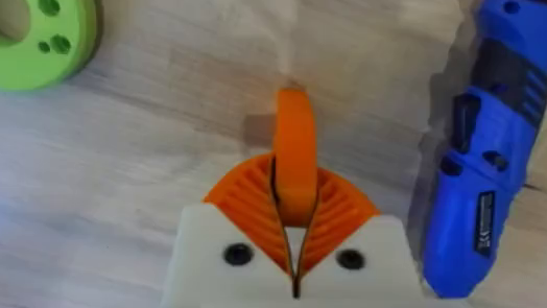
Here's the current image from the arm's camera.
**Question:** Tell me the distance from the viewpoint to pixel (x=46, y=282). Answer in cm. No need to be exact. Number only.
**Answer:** 30

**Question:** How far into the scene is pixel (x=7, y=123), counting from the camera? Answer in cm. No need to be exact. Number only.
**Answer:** 24

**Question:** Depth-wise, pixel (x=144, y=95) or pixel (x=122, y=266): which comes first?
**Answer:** pixel (x=144, y=95)

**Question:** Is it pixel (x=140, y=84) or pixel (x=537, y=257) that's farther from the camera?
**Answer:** pixel (x=537, y=257)

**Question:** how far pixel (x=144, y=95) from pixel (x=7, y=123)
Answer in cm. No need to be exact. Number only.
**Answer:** 9

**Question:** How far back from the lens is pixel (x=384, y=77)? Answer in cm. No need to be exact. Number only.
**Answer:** 24

